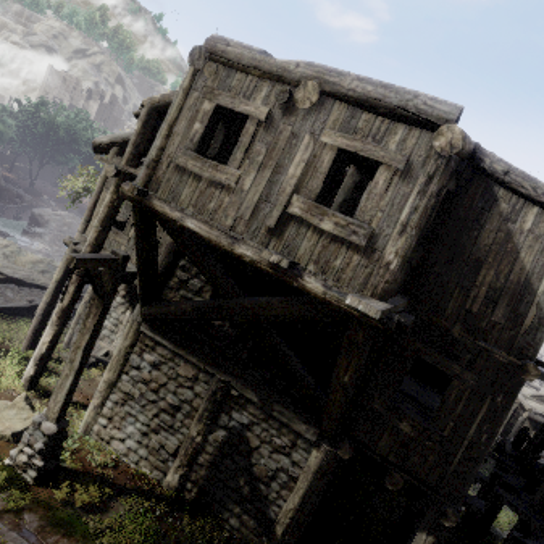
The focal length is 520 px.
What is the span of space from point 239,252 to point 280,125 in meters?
2.19

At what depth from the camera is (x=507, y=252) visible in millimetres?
9486

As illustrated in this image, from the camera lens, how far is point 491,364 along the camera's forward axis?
31.1ft

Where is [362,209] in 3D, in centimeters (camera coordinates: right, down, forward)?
(131, -95, 793)

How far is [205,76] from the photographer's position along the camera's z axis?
9022 mm

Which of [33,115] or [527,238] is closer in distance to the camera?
[527,238]

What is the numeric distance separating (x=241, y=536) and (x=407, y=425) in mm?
4090

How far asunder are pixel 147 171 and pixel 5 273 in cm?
1873

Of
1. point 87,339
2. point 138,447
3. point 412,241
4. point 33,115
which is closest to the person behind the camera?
point 412,241

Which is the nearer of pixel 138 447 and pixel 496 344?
pixel 496 344

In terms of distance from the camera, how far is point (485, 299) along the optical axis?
9.53 meters

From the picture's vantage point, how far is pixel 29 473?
9382 millimetres

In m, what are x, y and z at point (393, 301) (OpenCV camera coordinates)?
(1.82, 0.44, 8.27)

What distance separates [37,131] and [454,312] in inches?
2595

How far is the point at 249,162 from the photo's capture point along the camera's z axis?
859 centimetres

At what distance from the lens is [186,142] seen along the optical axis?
899cm

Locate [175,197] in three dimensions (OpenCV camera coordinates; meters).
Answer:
(-1.75, -1.33, 9.05)

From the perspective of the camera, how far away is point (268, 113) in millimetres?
8575

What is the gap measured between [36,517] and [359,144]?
8.07m

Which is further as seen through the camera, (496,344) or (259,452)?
(259,452)

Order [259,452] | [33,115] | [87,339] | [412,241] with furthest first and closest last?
[33,115]
[259,452]
[87,339]
[412,241]

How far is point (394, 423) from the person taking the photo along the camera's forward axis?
9.81 meters

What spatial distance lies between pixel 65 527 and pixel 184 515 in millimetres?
2602
